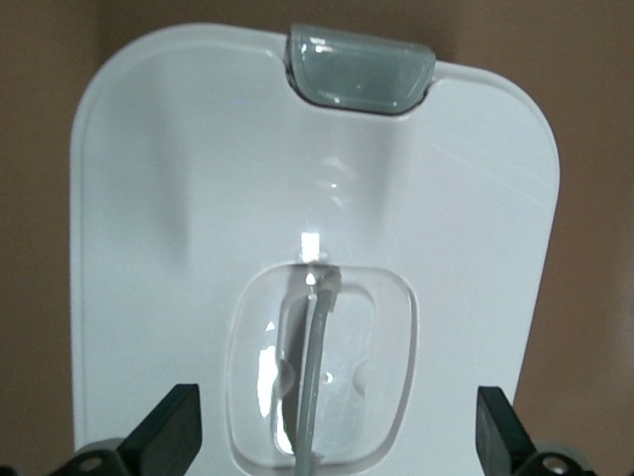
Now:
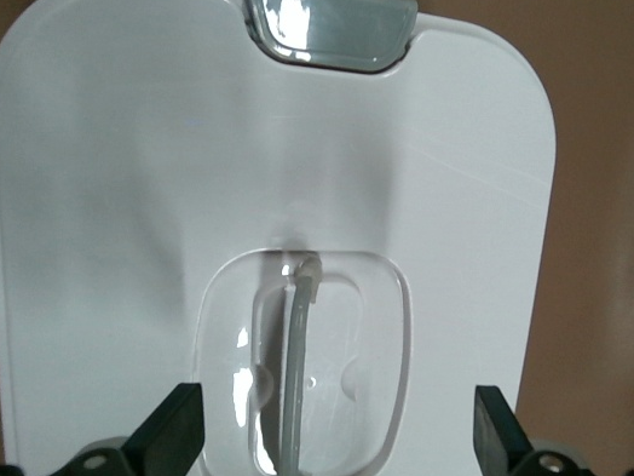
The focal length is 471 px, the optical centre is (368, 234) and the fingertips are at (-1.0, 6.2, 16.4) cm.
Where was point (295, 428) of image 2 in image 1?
[310, 416]
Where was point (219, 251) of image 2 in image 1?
[254, 263]
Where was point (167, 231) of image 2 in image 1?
[212, 245]
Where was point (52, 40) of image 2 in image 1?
[125, 90]
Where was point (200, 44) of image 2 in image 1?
[247, 90]
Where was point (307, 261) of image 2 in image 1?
[329, 274]
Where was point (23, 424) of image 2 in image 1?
[90, 397]
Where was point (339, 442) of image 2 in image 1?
[348, 430]
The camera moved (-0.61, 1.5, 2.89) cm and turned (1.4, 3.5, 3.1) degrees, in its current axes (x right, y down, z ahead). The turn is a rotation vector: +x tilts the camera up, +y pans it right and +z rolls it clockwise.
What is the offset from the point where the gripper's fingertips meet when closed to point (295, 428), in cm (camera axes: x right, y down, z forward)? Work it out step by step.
Same point in image 1: (310, 416)
Lens distortion: small
Corrected for the turn = (310, 416) rotated by (-1.4, -3.5, -3.1) degrees = (290, 435)
Disparity in y = 435 − 428 = 7 px, too small to triangulate
Depth ≈ 19.2 cm
Right of the camera = (x − centre x) × depth / focal length = (295 − 368) × 19.2 / 471 = -3.0 cm
Down from the camera = (y − centre y) × depth / focal length = (428 − 234) × 19.2 / 471 = 7.9 cm
From the fingertips = (right, down, depth) − fingertips = (-3.0, 7.9, 19.2) − (-1.0, 6.2, 16.4) = (-2.0, 1.7, 2.8) cm
Between the fingers? no
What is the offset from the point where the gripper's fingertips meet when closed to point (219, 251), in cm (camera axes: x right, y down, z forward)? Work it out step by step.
Same point in image 1: (254, 263)
Lens distortion: small
Corrected for the turn = (254, 263) rotated by (-1.4, -3.5, -3.1) degrees = (225, 282)
Disparity in y = 282 − 251 = 31 px
Pixels from centre = 282 − 234 = 48 px
Depth = (focal length × move down − pixels from centre × move ahead) / disparity = (471 × 1.5 − 48 × 2.89) / 31 = (706.5 − 138.72) / 31 = 567.78 / 31 = 18.3 cm
Right of the camera = (x − centre x) × depth / focal length = (219 − 368) × 18.3 / 471 = -5.8 cm
Down from the camera = (y − centre y) × depth / focal length = (251 − 234) × 18.3 / 471 = 0.7 cm
From the fingertips = (right, down, depth) − fingertips = (-5.8, 0.7, 18.3) − (-1.0, 6.2, 16.4) = (-4.8, -5.5, 1.9) cm
Between the fingers? no
